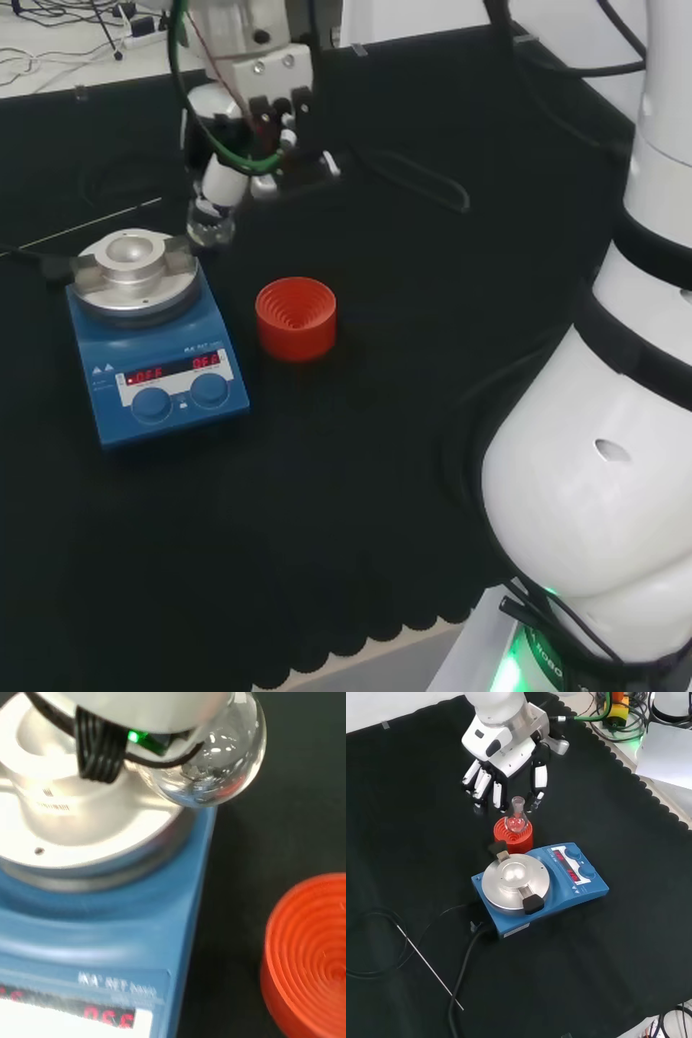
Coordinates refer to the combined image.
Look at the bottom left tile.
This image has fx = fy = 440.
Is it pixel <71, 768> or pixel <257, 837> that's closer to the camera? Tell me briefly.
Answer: Pixel <71, 768>, I think.
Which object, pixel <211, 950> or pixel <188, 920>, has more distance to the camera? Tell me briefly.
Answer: I'd go with pixel <211, 950>.
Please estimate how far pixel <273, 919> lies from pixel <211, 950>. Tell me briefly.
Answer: Just about 6.2 cm.
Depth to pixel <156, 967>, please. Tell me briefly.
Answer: I'd say 22.9 cm.
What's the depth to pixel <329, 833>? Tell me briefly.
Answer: Around 33.1 cm.
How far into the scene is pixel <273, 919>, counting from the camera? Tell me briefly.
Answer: It's 24.6 cm away.
